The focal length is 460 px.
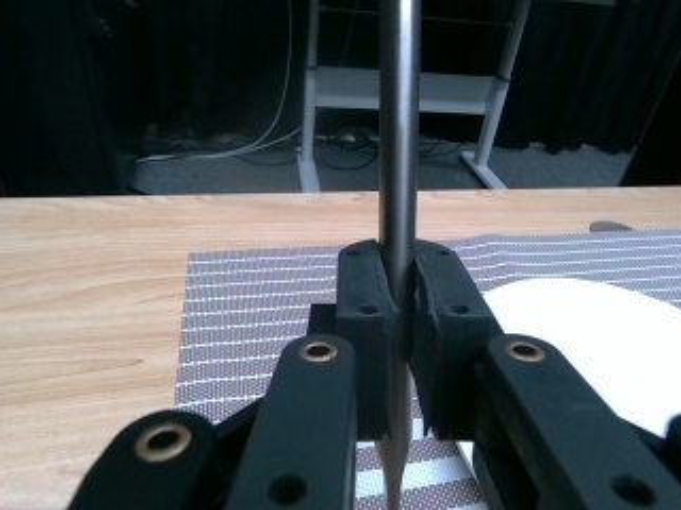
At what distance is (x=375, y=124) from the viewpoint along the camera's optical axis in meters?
2.063

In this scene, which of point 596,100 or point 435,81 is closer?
point 435,81

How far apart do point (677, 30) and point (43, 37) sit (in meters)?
2.397

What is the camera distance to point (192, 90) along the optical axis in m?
1.807

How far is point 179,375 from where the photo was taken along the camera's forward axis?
242 millimetres

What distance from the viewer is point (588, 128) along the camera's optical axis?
220.7 cm

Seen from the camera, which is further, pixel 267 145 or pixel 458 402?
pixel 267 145

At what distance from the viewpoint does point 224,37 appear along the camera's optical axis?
5.604 ft

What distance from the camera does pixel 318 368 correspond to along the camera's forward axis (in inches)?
2.67

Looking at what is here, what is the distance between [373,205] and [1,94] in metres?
1.088

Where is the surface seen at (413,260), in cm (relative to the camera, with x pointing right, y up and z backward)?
(1.6, -0.1, -9.8)

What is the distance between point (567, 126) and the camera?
2175mm

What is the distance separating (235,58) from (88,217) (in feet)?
5.239

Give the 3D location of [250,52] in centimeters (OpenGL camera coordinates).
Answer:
(-34.1, 76.9, -175.0)

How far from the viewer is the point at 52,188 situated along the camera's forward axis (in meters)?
1.271

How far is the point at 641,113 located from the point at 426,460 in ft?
8.447

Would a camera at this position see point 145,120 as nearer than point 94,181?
No
